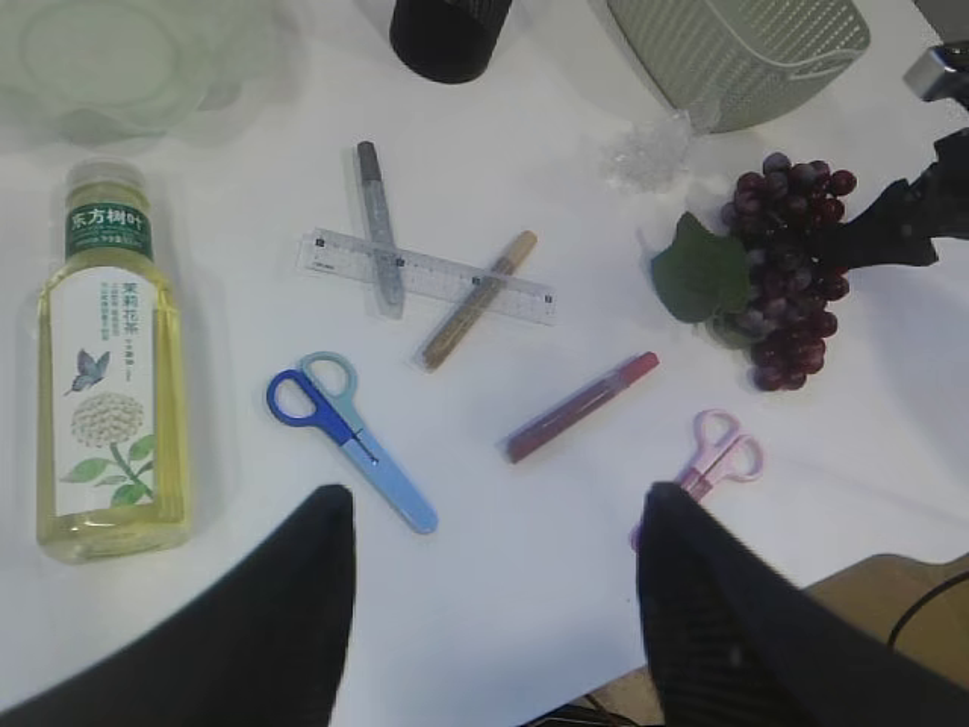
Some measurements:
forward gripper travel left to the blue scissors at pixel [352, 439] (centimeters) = 26.7
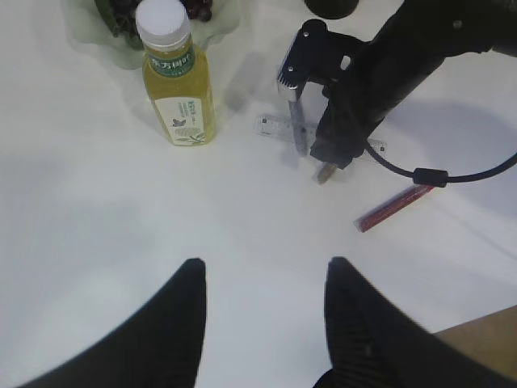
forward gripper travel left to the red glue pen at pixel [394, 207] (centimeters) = 33.1
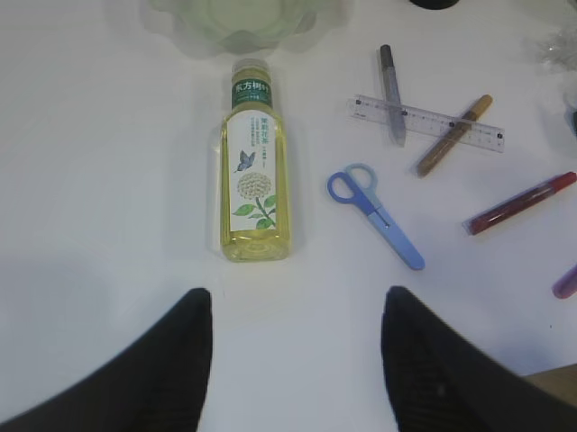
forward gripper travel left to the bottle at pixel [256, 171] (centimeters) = 26.4
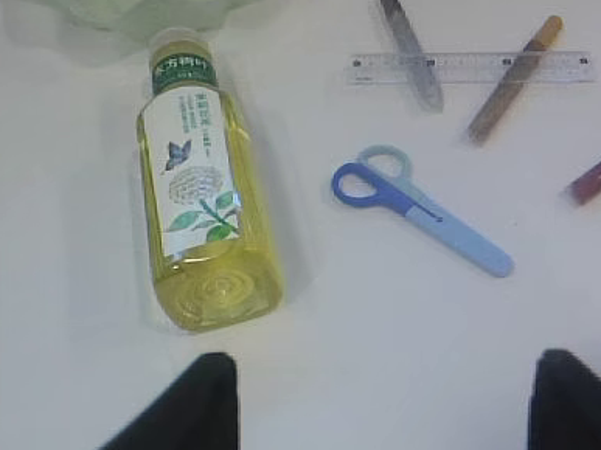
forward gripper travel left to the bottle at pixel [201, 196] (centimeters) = 26.1
